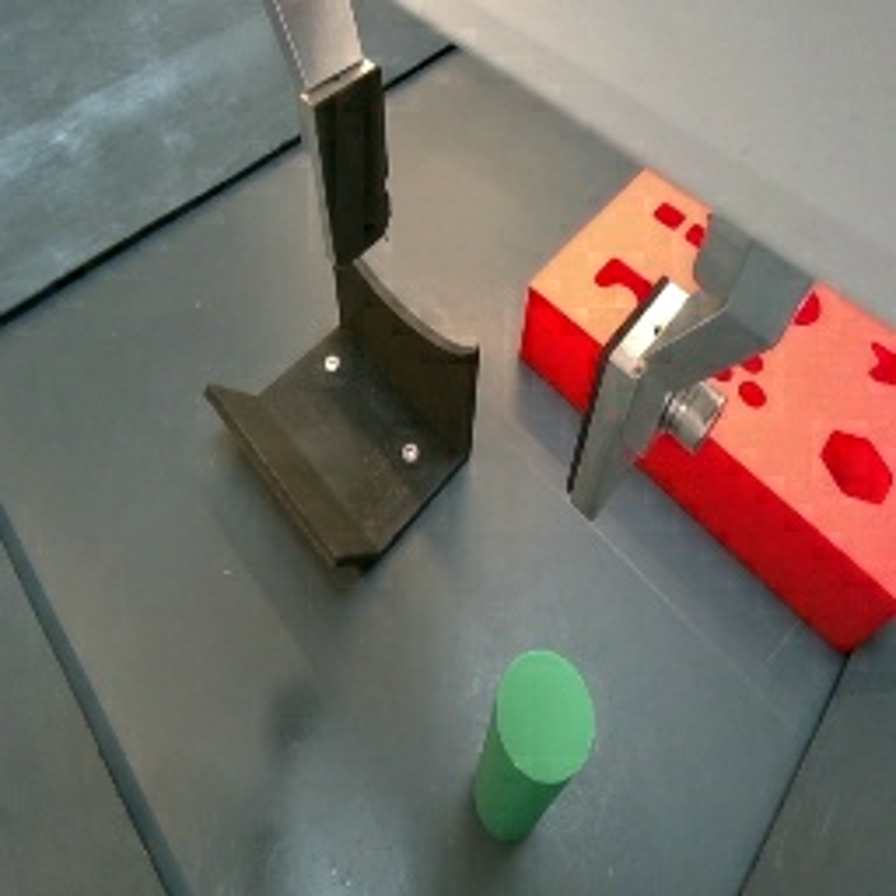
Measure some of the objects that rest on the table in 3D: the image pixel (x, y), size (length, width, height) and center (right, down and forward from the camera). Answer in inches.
1. green cylinder: [540, 733], [1.3, 1.2, 3.9], [1.2, 3.8, 8.7] in
2. black plastic holder: [372, 421], [4.6, 4.2, 2.4], [-2.5, -0.6, 12.6] in

